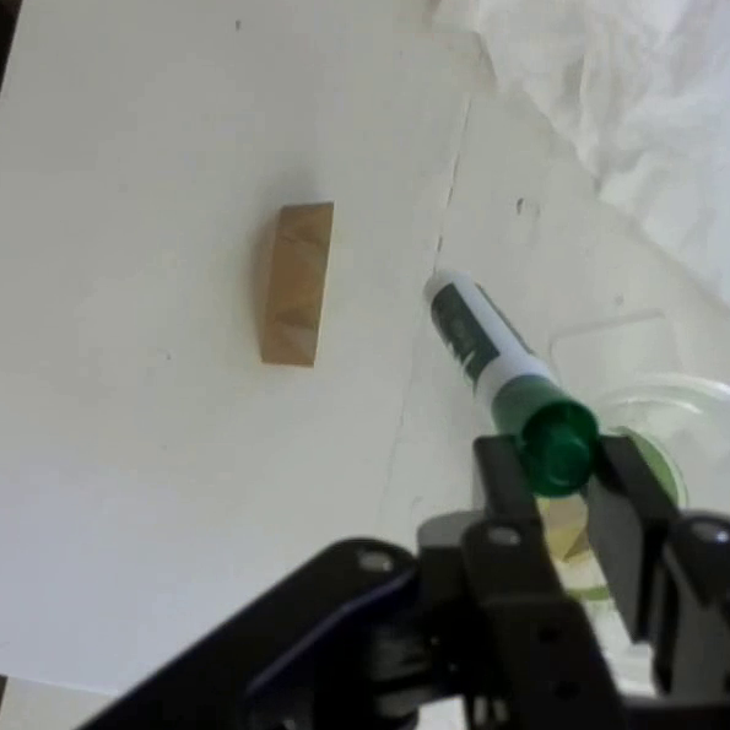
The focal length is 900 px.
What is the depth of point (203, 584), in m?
0.356
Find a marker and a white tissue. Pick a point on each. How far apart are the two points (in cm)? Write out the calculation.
Marker: pixel (536, 415), depth ≈ 17.1 cm
White tissue: pixel (672, 41), depth ≈ 37.9 cm
Gap across the image ≈ 17.5 cm
Depth gap = 37.9 - 17.1 = 20.8 cm
Straight-line distance = √(gap across the image² + depth gap²) = √(17.5² + 20.8²) = 27.2 cm
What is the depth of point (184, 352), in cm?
35.8
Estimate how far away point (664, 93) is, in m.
0.379
